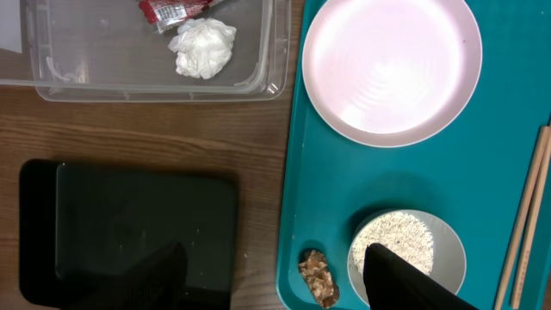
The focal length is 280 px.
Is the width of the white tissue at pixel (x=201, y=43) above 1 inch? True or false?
True.
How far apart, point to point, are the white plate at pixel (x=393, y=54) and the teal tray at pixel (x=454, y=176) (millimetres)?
Approx. 158 millimetres.
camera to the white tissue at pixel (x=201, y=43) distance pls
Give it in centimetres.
Approx. 30.0 centimetres.
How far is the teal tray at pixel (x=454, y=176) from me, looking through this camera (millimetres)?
Approx. 323 millimetres.
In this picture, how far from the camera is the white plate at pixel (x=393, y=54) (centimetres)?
Approx. 31.5 centimetres.
